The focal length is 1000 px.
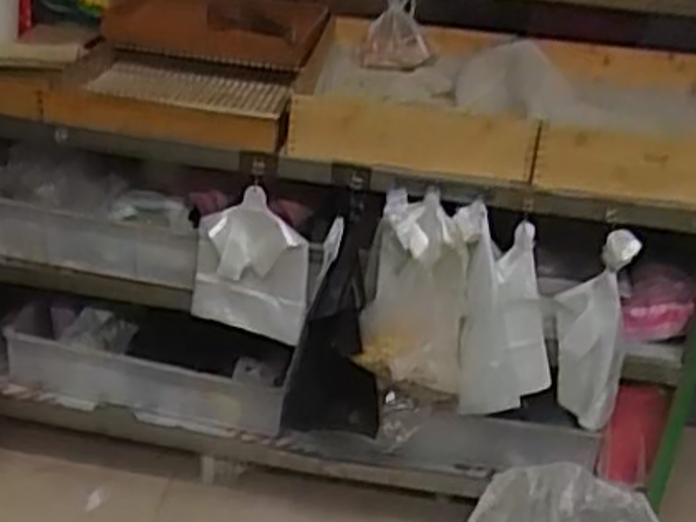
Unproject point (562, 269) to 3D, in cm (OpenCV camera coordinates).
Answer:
(38.4, 1.5, 180.6)

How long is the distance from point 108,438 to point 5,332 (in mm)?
329

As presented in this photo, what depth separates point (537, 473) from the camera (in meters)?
0.638

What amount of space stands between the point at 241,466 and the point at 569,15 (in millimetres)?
1567

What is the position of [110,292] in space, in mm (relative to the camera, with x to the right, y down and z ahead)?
(-473, 63, 1970)

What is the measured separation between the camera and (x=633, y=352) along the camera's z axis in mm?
1923

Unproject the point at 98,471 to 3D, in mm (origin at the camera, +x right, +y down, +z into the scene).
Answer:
(-563, 475, 2233)

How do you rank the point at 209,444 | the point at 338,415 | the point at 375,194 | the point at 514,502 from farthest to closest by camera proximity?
the point at 209,444
the point at 338,415
the point at 375,194
the point at 514,502

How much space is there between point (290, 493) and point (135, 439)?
36.4 centimetres

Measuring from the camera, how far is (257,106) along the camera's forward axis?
6.068 feet

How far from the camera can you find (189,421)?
82.73 inches

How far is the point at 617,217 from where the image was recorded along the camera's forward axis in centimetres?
169.4

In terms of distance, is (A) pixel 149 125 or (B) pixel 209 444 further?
(B) pixel 209 444

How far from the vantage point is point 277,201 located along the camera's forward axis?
190.5 centimetres

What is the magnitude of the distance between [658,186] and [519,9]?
4.013ft

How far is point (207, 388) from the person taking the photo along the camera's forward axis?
6.806 ft

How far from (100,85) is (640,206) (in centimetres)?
106.3

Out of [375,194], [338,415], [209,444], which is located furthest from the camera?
[209,444]

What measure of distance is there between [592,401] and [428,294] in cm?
33.7

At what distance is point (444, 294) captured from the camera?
1.712 m

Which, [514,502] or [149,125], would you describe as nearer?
[514,502]

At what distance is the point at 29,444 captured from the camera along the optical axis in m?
2.236

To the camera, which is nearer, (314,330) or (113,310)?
(314,330)
